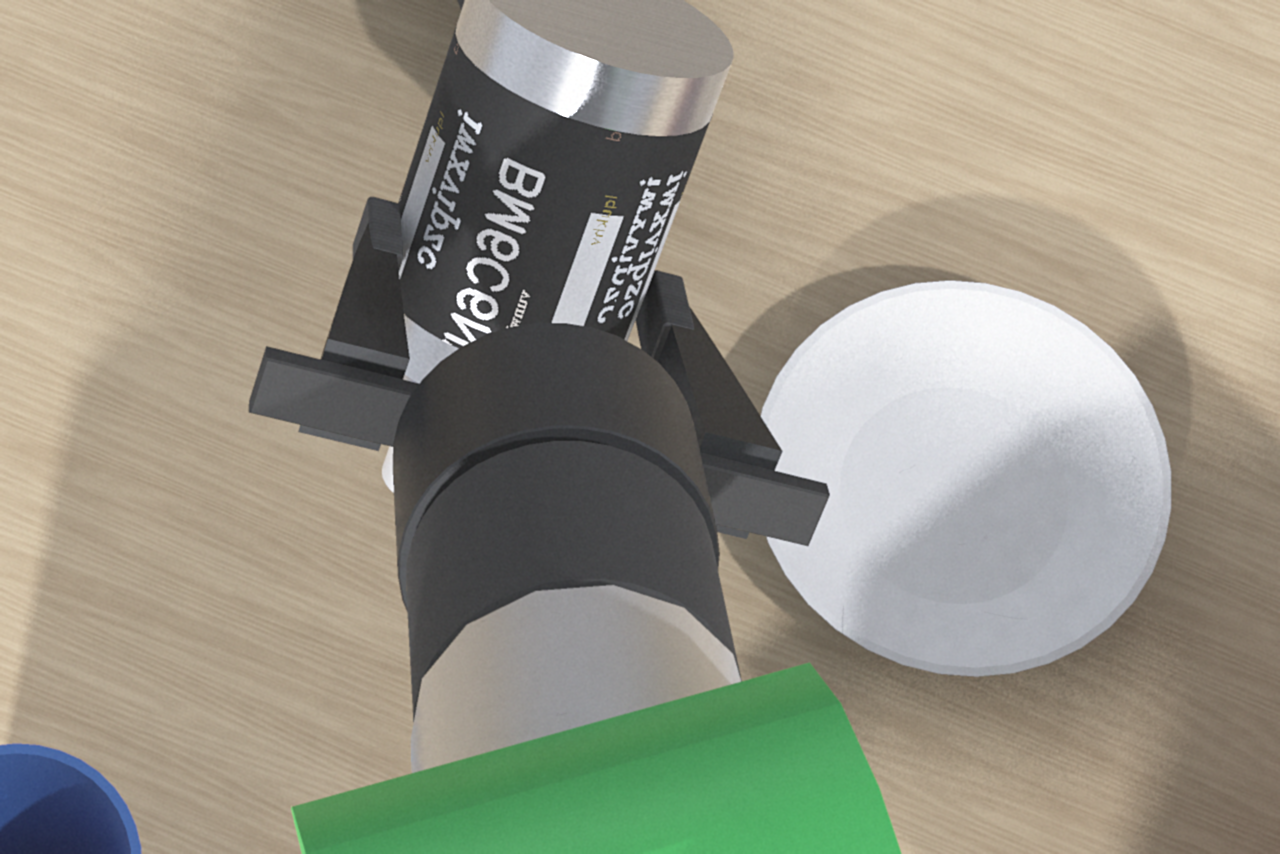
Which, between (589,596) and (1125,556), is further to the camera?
(1125,556)

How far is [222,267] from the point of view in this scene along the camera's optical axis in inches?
41.72

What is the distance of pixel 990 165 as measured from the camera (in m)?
1.090

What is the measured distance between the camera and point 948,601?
102.6 cm

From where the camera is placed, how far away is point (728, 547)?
1033 mm

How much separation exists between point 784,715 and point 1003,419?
56.0cm

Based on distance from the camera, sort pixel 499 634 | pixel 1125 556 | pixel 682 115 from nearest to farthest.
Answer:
pixel 499 634
pixel 682 115
pixel 1125 556

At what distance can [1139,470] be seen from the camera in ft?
3.379

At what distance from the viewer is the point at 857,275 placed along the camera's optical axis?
3.515 ft

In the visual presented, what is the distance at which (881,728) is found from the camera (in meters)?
1.013

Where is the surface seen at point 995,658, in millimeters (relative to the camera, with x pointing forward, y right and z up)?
(1001, 116, -76)

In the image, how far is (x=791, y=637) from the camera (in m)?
1.022

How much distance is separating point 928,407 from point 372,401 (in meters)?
0.427

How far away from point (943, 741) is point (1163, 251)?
0.652ft

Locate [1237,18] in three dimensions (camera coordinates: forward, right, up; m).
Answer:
(1.117, 0.218, 0.149)

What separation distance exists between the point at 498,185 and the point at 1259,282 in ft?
1.480
